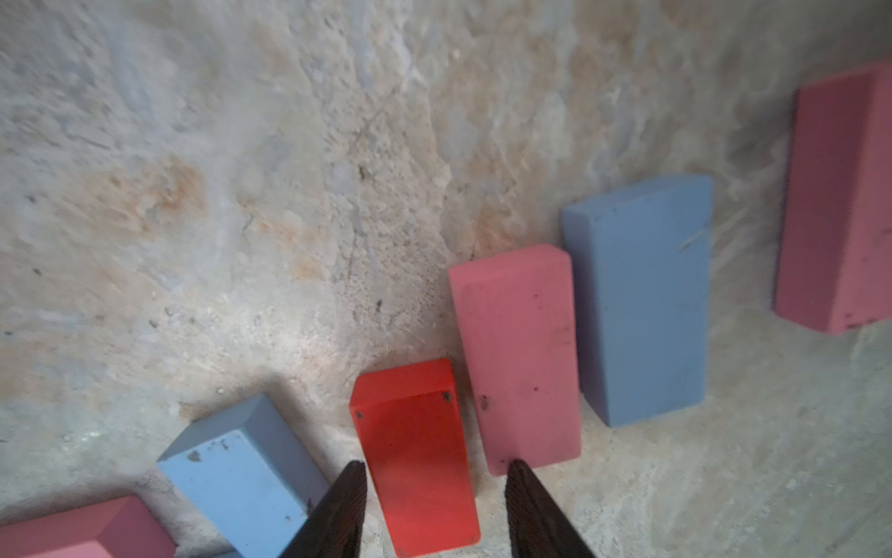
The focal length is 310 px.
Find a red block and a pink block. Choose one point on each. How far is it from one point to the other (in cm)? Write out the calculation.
Red block: pixel (404, 401), depth ≈ 8.3 cm
Pink block: pixel (512, 291), depth ≈ 7.6 cm
Offset across the image ≈ 3.8 cm
Depth offset = 8.3 − 7.6 = 0.7 cm
Distance = √(offset across the image² + depth offset²) = √(3.8² + 0.7²) = 3.9 cm
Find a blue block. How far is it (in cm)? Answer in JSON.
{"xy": [237, 461], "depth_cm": 9.0}
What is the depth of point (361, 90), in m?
0.072
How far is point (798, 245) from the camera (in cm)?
8.3
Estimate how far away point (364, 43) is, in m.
0.069
